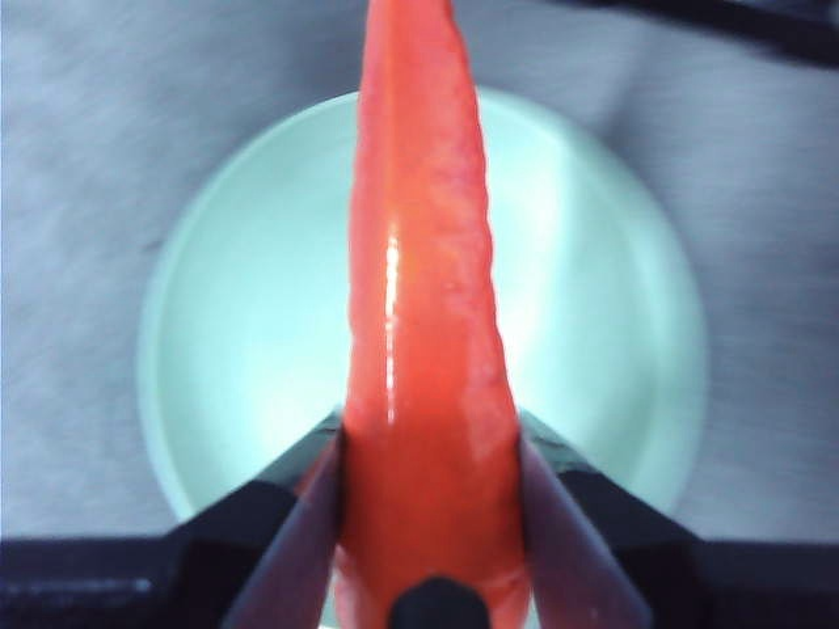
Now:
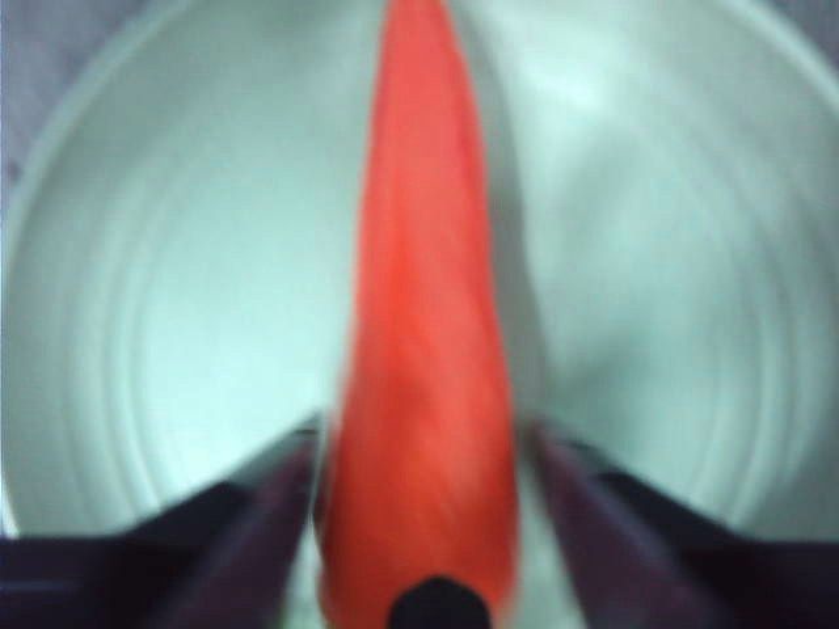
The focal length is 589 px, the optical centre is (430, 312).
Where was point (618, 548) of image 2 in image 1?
on the gripper
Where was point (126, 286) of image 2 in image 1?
[228, 308]
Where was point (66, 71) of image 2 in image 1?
[192, 182]
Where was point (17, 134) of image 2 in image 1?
[161, 221]
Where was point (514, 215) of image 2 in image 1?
hidden
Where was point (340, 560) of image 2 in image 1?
moved
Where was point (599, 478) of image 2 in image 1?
on the gripper
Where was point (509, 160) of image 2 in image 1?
hidden
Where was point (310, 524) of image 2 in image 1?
on the gripper
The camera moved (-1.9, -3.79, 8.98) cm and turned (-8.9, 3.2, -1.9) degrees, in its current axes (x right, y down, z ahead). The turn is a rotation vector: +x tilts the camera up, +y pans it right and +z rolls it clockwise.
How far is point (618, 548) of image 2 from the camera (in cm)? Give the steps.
In image 1: it moves with the camera, so can't triangulate
Depth by eye ≈ 9.0 cm
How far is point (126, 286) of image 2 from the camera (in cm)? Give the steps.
In image 1: (228, 308)
Lens distortion: small
Corrected for the turn = (228, 308) rotated by (8.9, -3.2, 1.9) degrees = (189, 207)
Disparity in y = 207 - 286 = -79 px
Pixels from centre = 207 - 312 = -105 px
Depth = (focal length * move down - pixels from centre * move ahead) / disparity = (589 * (-3.79) - (-105) * 8.98) / (-79) = (-2232.31 - (-942.9)) / (-79) = -1289.41 / (-79) = 16.3 cm
